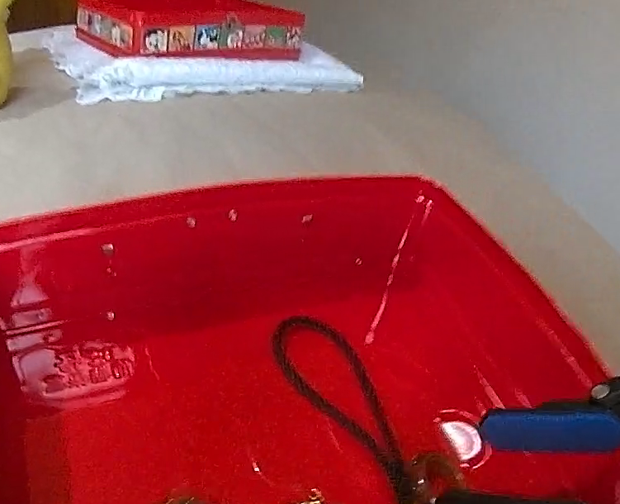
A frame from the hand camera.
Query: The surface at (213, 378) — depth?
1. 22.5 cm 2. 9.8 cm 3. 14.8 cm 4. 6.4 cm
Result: 1.
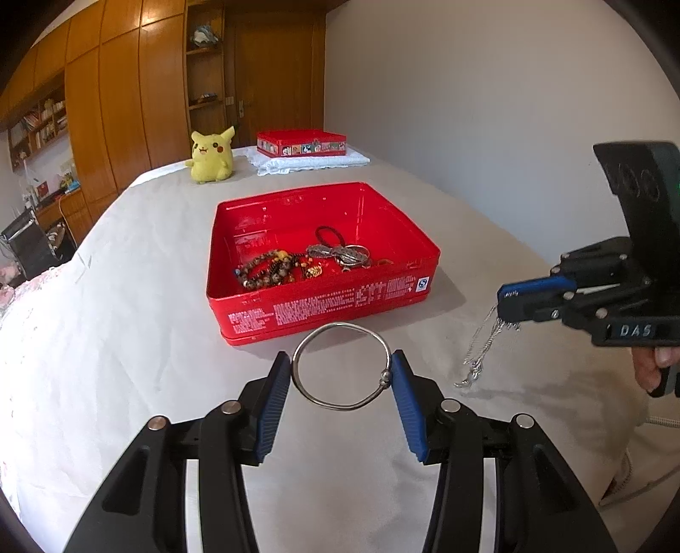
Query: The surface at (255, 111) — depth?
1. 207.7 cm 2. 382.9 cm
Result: 1.
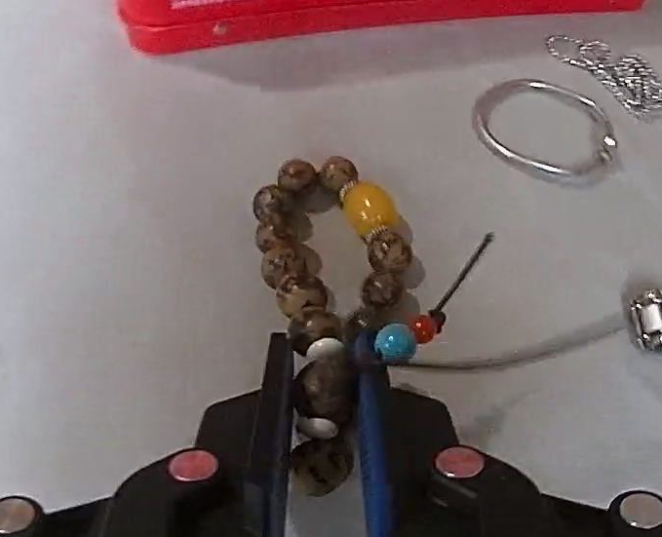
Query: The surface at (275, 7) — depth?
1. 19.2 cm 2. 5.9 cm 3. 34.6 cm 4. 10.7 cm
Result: 1.
